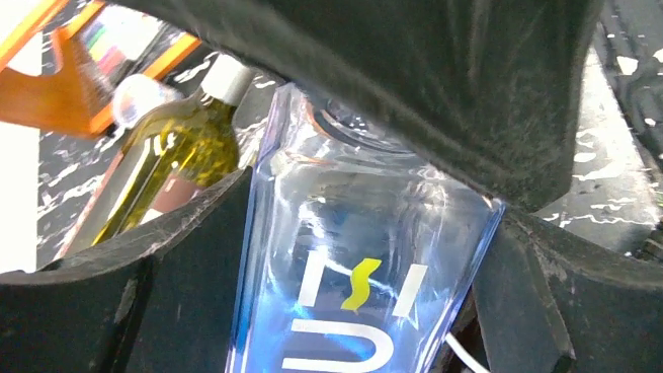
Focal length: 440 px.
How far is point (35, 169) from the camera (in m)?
0.615
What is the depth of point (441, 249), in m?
0.102
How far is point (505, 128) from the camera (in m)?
0.068
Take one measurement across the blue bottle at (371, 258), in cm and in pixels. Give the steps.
Actual span: about 5.6 cm
Opposite edges: (248, 224), (468, 285)
Span in pixels = sqrt((468 - 248)^2 + (285 - 224)^2) = 228 px
